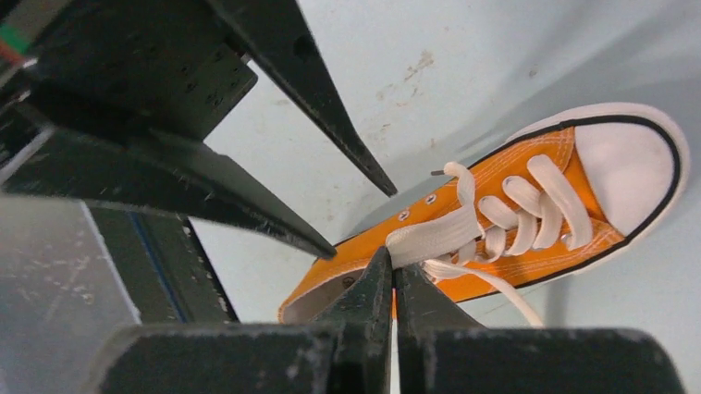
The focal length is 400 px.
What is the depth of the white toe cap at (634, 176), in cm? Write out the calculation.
Actual size ~ 4.9 cm
Opposite edges: (610, 123), (651, 212)
Apparent size = sqrt((651 - 610)**2 + (212 - 123)**2) = 98 px
Depth = focal length * actual size / apparent size = 400 * 4.9 / 98 = 20.0 cm
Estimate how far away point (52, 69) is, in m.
0.090
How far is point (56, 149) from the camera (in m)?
0.091
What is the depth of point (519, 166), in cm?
21.7
